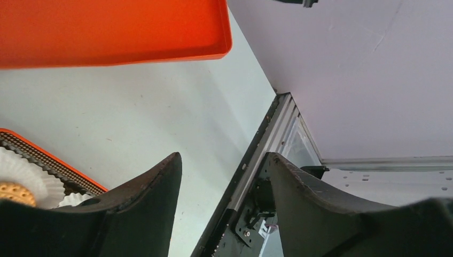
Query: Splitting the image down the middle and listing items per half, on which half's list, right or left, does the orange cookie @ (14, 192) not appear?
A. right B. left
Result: A
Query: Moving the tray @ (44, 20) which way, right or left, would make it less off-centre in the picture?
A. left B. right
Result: B
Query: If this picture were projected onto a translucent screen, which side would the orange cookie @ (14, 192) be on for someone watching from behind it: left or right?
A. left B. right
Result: B
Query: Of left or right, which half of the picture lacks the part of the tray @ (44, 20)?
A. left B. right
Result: B
